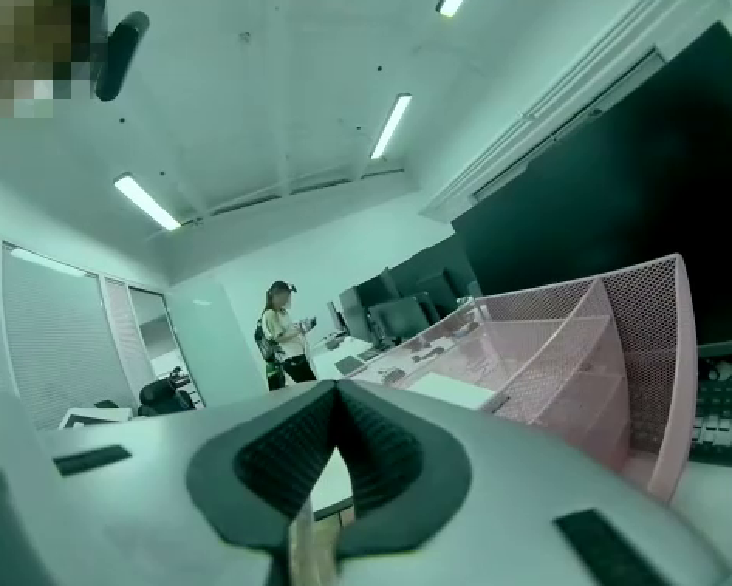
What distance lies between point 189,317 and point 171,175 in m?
1.986

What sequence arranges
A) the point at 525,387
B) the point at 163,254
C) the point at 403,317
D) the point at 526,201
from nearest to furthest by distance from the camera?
the point at 525,387 → the point at 526,201 → the point at 403,317 → the point at 163,254

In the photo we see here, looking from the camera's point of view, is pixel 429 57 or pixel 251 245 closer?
pixel 429 57

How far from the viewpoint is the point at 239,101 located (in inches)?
67.12

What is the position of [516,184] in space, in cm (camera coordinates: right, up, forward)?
(22.9, 15.3, 29.8)

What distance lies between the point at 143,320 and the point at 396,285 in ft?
9.434

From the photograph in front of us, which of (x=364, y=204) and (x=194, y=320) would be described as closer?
(x=194, y=320)

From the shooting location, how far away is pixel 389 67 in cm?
198.9

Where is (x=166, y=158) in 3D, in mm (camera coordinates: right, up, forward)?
(-2269, 1463, 1817)

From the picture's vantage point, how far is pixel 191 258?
2.998 meters

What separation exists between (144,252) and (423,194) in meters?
4.849

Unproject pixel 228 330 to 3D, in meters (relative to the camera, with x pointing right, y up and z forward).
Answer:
(-1.949, -0.584, 3.038)

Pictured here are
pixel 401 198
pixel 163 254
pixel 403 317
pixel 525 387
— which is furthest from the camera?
pixel 401 198

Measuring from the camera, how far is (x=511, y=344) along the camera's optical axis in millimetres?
352

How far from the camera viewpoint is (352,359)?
150.1 cm

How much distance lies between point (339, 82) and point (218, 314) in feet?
11.338

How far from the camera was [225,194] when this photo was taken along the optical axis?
306.3 centimetres

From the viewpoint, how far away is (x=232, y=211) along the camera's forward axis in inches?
128.77

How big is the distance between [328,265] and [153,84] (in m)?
3.165

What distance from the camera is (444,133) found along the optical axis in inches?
124.95

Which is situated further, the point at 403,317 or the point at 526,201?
the point at 403,317

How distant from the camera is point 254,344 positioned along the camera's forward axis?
10.351ft

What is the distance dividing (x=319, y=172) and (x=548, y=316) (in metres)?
3.989
